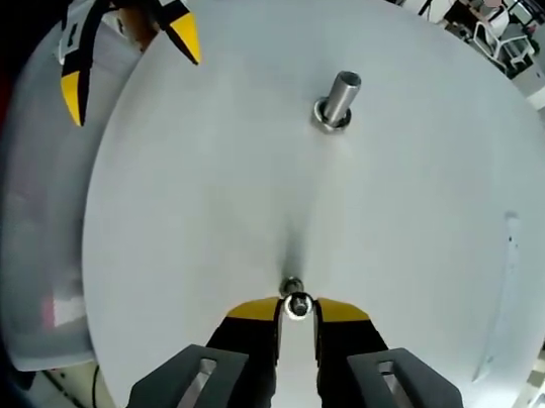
What's the camera's distance to point (443, 167)?
18.8 cm.

Distance of point (294, 309) from the lens?
Roughly 11.1 cm from the viewpoint.

If I'm looking through this camera, how far away is point (337, 122)?
About 17.5 cm from the camera.

Along the viewing direction, how far away is point (163, 238)?
The depth is 17.5 cm.

